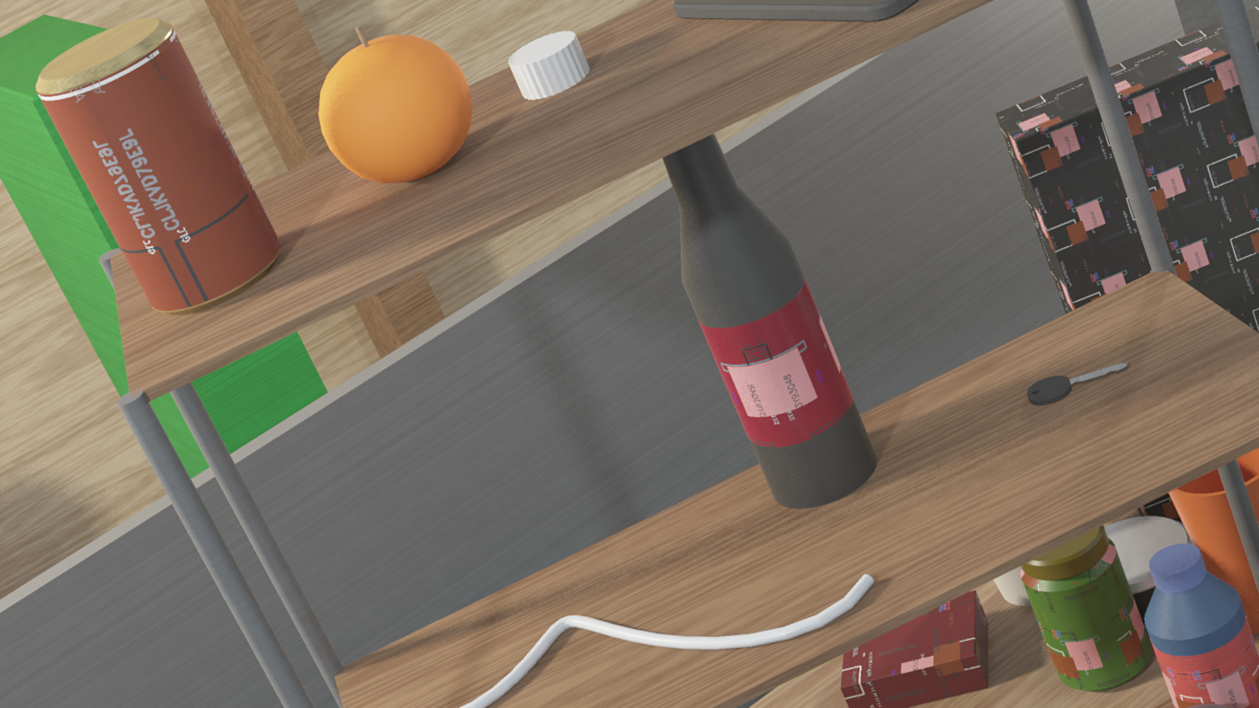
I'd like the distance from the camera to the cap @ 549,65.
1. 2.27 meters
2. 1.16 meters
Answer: 2. 1.16 meters
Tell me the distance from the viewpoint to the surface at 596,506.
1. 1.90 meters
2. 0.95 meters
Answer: 1. 1.90 meters
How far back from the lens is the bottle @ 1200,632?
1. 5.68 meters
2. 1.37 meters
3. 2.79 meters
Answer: 2. 1.37 meters
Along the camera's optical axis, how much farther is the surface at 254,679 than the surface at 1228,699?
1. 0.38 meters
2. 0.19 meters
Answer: 1. 0.38 meters
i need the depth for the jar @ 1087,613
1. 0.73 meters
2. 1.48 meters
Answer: 2. 1.48 meters
